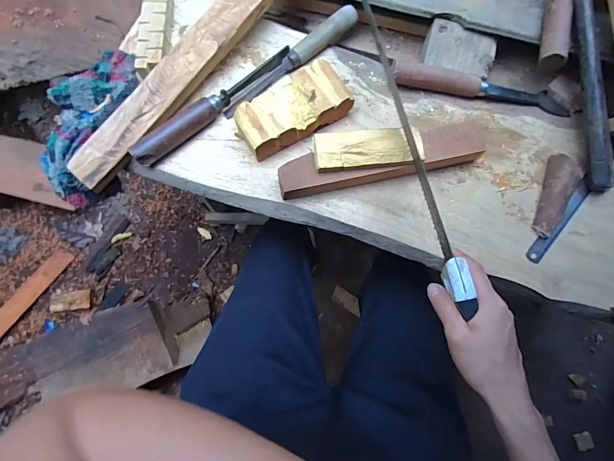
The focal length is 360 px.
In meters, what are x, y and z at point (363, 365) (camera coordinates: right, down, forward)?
(0.078, 0.186, 0.505)

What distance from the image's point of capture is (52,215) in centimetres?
113.9

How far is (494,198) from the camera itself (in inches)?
18.73

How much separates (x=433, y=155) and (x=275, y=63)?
0.257 metres

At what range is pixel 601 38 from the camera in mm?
458

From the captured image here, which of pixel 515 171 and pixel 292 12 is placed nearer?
pixel 515 171

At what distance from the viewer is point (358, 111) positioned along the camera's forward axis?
19.89 inches

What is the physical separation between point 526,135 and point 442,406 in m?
0.377

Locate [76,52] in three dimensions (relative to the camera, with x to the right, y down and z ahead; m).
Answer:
(-0.562, -0.436, 0.876)

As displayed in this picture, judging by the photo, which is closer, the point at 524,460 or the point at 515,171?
the point at 524,460

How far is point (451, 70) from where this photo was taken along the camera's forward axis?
1.625 feet

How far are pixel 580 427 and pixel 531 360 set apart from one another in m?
0.206

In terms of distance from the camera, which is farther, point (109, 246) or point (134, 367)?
point (109, 246)

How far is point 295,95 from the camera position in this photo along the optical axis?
0.470 m

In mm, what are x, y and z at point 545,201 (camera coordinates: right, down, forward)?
(308, -38, 461)

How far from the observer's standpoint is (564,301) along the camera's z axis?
1.468 ft

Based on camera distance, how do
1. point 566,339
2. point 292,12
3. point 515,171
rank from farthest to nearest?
point 566,339 → point 292,12 → point 515,171

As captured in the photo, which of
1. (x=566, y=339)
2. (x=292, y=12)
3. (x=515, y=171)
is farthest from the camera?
(x=566, y=339)

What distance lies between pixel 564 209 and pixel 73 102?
0.651 m

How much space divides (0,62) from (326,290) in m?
1.006

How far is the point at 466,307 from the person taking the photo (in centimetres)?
34.8

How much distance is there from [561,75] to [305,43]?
0.381 metres

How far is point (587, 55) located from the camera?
1.493 feet
